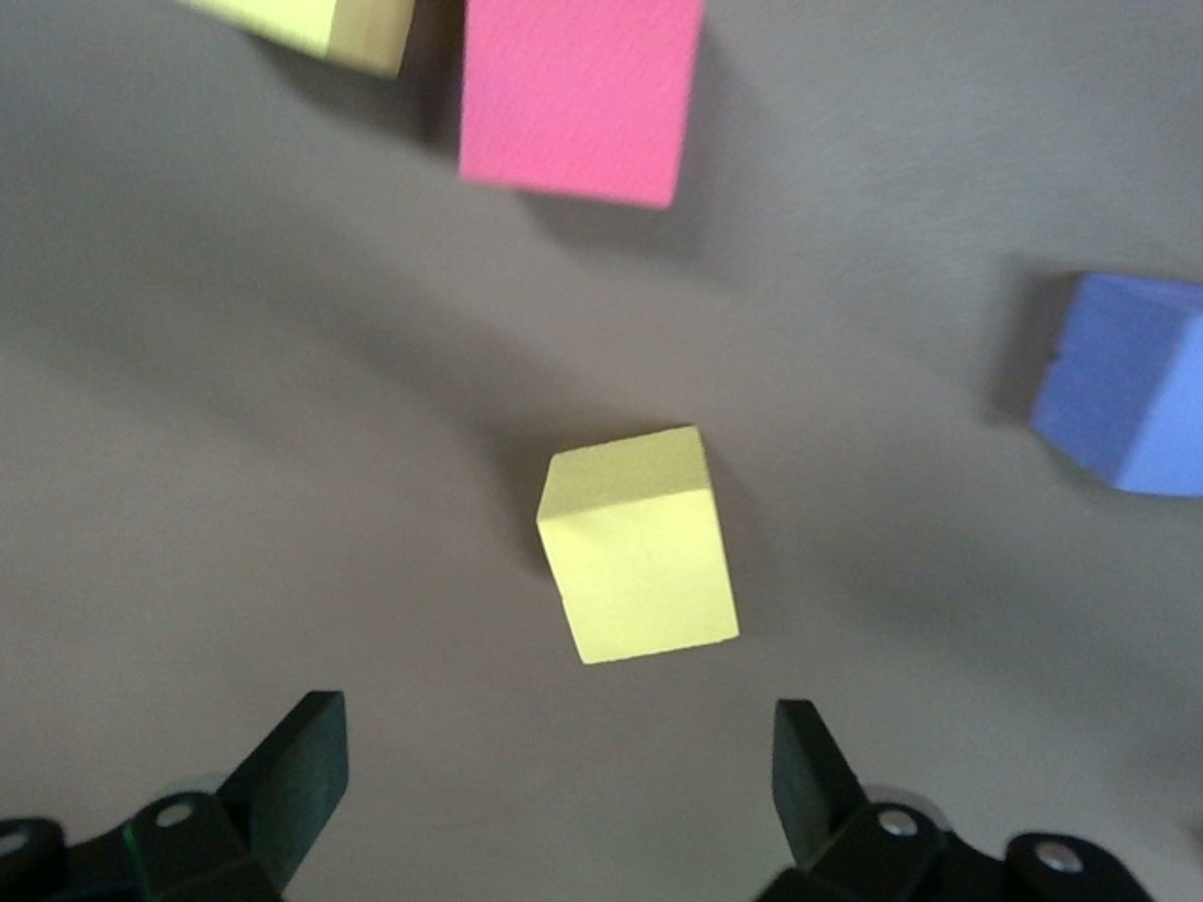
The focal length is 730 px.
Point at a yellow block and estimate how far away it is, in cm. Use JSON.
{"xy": [628, 517], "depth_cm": 24.3}
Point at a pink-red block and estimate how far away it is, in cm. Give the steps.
Location: (578, 85)
Edge pixels: (465, 93), (686, 104)
Span in pixels = √((686 − 465)² + (104 − 93)²) = 221 px
True span ≈ 5.9 cm
Distance from the camera = focal length × true span ÷ span in pixels = 730 × 5.9 ÷ 221 = 19.5 cm
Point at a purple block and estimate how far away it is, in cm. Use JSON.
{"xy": [1121, 395], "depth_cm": 23.9}
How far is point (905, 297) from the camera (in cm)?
27.0
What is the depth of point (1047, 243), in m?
0.262
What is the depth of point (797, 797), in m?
0.131
